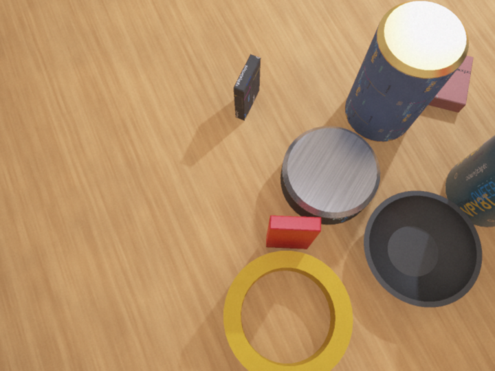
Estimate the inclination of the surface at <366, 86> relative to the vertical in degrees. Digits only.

0

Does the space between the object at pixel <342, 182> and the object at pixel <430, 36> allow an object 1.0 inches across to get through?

no

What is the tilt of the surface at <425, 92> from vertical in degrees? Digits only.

0

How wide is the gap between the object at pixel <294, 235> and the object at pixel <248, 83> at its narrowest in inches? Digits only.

4.6

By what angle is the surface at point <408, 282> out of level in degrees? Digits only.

39

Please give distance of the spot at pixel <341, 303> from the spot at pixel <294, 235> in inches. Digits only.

2.9

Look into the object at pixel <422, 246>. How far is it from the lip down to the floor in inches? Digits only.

0.9

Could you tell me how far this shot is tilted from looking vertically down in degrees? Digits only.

17

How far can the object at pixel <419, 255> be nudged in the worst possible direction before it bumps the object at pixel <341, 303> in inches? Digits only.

1.0

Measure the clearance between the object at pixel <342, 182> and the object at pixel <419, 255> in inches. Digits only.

0.3

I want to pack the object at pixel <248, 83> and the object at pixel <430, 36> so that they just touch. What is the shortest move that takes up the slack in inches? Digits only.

3.4

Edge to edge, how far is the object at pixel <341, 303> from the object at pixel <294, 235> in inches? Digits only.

0.2

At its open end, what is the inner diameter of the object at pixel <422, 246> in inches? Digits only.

3.5

